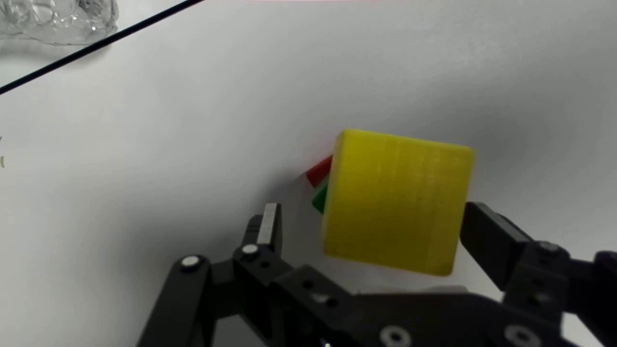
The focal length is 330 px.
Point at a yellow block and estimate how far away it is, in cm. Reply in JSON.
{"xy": [397, 202], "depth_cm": 13.9}
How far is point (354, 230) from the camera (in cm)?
14.1
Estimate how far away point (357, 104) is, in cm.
26.8
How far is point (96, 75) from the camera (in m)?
0.280
